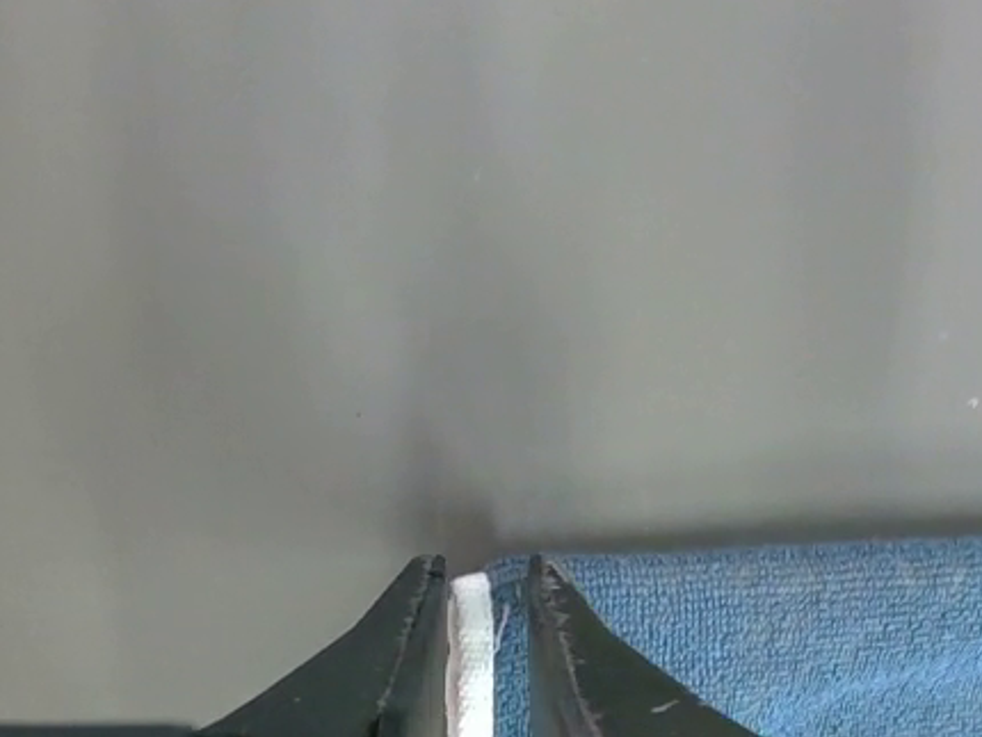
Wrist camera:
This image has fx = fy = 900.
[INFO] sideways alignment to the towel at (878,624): right 7.2 cm
